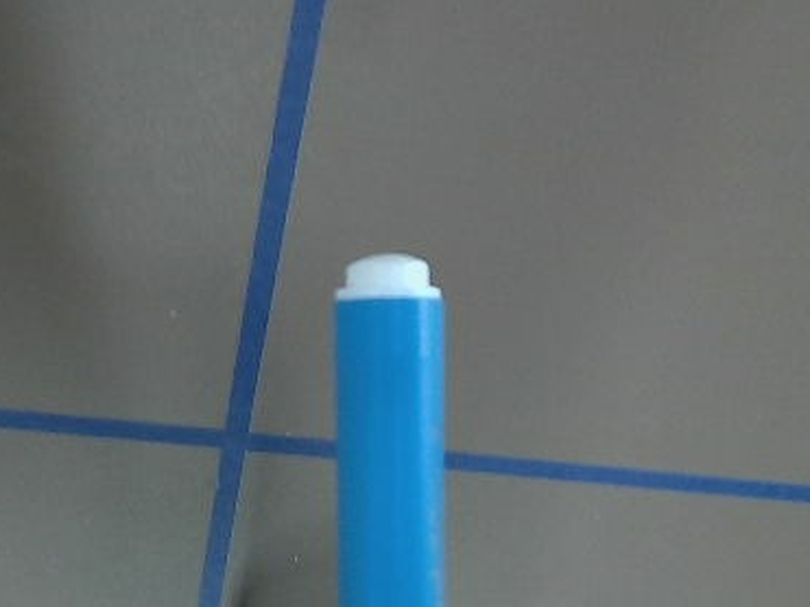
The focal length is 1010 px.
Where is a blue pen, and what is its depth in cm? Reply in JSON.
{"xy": [387, 302], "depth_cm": 12.5}
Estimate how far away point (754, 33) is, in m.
0.34
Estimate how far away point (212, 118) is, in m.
0.34
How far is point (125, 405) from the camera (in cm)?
40.5
